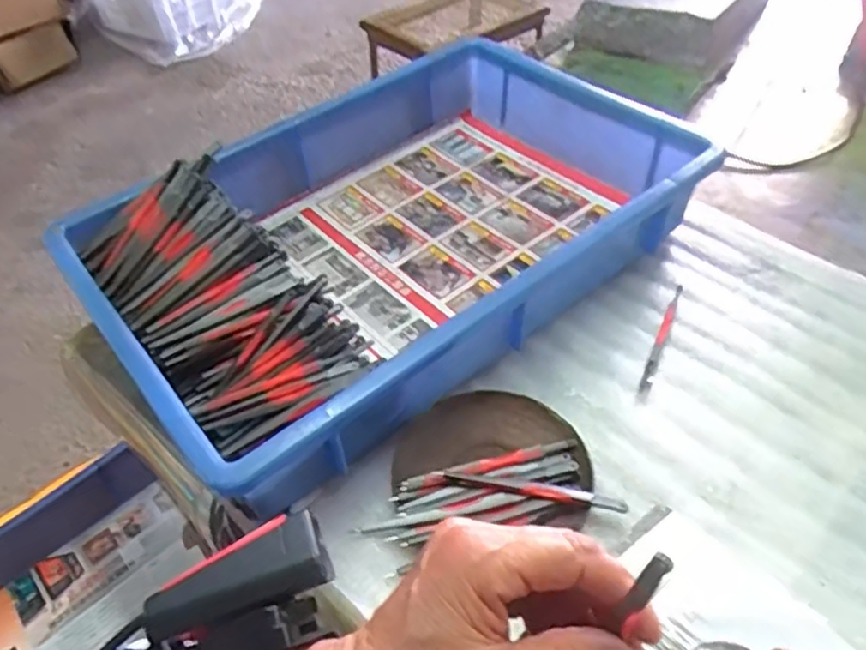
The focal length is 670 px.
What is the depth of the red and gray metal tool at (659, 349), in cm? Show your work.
Opposite edges: (681, 285), (638, 402)
Real size across the line of sight ≈ 8.7 cm
Size in the image = √((681 − 638)² + (402 − 285)²) = 125 px
Depth = focal length × real size ÷ size in the image = 670 × 8.7 ÷ 125 = 46.6 cm
